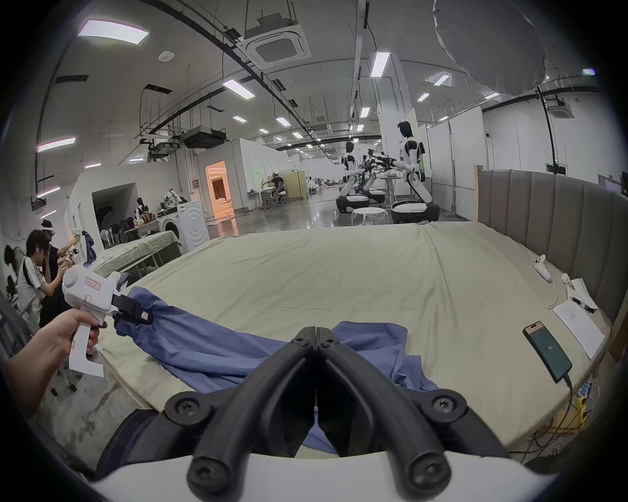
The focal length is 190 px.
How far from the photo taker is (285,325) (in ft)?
1.28

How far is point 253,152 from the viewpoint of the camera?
23.641ft

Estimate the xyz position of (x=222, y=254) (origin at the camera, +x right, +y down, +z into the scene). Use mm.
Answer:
(-497, 15, 939)

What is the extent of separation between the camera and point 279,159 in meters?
7.60

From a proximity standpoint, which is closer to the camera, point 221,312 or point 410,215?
point 221,312

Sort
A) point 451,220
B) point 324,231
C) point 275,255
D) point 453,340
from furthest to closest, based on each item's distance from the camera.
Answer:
point 451,220, point 324,231, point 275,255, point 453,340

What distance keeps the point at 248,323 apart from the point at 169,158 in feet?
29.82

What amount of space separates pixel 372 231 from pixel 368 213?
0.63 m

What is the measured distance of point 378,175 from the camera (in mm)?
4475

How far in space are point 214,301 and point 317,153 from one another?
26.860 ft

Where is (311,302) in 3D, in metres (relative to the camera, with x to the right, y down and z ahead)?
(-0.006, 0.129, 0.462)

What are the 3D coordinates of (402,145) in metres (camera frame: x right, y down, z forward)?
(1.244, -1.496, 2.162)

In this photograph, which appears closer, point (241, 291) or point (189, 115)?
point (241, 291)

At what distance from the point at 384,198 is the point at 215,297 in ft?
16.75

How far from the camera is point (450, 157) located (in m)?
2.52

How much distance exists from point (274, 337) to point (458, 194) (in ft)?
11.92

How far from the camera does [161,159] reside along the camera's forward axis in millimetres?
5455

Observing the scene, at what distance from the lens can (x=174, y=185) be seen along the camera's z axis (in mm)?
6024

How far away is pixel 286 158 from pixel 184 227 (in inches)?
256.36

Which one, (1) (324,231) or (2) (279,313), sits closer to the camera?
(2) (279,313)

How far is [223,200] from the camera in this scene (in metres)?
7.30

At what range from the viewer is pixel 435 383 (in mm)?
188

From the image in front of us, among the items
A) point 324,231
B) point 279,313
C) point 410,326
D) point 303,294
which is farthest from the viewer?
point 324,231
